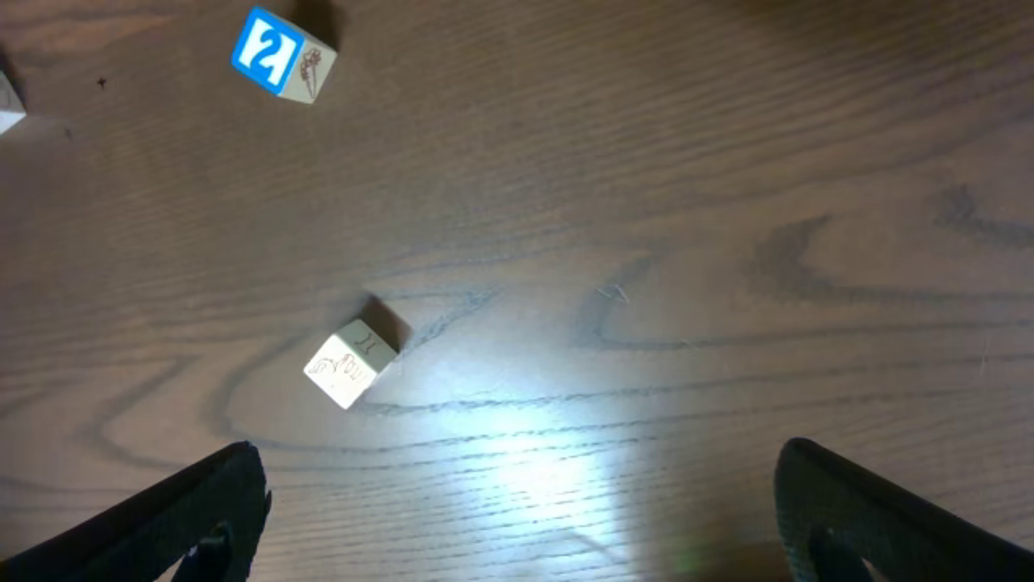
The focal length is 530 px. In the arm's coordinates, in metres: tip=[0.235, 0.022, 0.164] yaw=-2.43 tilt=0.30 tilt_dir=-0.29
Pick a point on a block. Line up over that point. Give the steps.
Block: at (281, 57)
Spot straight below the gripper: (571, 296)
Offset right in the picture ≈ -0.132 m
Offset up in the picture ≈ 0.111 m
Picture right, in the arm's axes = (cos(yaw), sin(yaw)) = (cos(-2.43), sin(-2.43)) = (-0.757, -0.653)
Picture up, in the arm's axes = (-sin(yaw), cos(yaw)) = (0.653, -0.757)
Move = offset right * picture right + offset up * picture up = -0.132 * (-0.757, -0.653) + 0.111 * (0.653, -0.757) = (0.172, 0.002) m
New position = tip + move = (0.235, 0.022) + (0.172, 0.002) = (0.407, 0.024) m
Length of the move = sqrt(0.172^2 + 0.002^2) = 0.172 m
Lined up to begin with (within 0.02 m)? 0.172 >= 0.02, so no
